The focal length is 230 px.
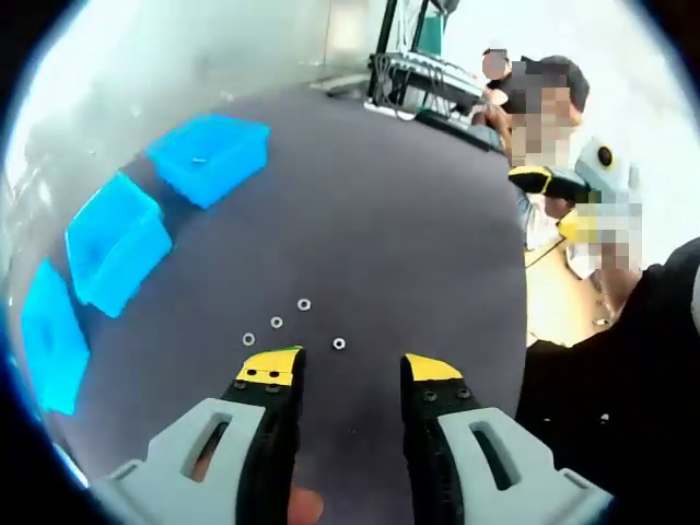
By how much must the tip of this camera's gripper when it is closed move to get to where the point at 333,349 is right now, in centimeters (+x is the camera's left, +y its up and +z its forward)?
(1.4, -1.9, 3.3)

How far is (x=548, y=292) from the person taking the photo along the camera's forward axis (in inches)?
41.13

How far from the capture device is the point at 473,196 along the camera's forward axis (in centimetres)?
30.6

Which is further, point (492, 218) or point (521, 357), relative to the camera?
point (492, 218)

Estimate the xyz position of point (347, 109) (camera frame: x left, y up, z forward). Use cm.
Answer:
(2.0, 31.4, 44.3)

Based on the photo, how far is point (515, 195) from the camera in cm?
34.5

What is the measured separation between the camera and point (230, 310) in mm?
160

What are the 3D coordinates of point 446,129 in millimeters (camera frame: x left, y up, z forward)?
(-208, 283, 453)

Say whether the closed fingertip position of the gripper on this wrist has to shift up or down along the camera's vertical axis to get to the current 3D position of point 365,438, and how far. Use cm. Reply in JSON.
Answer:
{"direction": "down", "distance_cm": 7.5}

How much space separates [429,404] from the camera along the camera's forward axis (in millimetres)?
64

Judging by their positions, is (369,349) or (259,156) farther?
(259,156)

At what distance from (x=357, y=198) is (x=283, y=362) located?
0.205 m

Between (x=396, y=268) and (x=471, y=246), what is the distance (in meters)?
0.103

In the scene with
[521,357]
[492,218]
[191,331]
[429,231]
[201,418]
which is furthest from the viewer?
[492,218]

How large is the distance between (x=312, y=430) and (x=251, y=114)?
52.5 cm

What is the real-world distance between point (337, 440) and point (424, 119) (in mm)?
575

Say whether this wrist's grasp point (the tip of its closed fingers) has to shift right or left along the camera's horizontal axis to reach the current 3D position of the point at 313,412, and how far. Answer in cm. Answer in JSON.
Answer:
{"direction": "left", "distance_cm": 2.6}

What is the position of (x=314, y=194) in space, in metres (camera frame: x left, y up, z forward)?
(0.047, 0.066, 0.253)

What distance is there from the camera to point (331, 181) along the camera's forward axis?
271 mm

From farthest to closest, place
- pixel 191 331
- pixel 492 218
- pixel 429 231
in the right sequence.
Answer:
pixel 492 218 > pixel 429 231 > pixel 191 331

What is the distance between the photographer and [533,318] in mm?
924

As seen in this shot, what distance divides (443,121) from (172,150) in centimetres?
53.4

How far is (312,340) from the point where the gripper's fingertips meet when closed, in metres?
0.047

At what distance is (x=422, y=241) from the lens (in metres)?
0.234

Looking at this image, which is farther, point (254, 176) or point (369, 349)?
point (254, 176)

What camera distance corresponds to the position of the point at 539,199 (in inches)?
25.59

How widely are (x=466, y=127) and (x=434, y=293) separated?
472 mm
